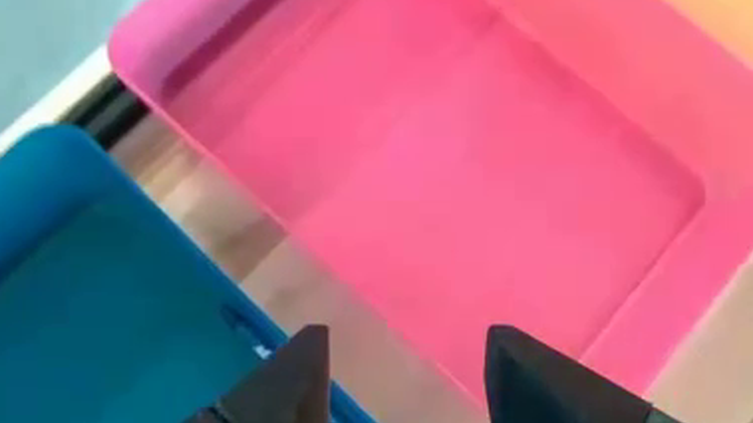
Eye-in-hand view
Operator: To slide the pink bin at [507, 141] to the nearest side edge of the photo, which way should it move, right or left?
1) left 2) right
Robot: 2
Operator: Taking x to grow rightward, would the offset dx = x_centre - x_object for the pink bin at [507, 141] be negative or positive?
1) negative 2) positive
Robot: 1
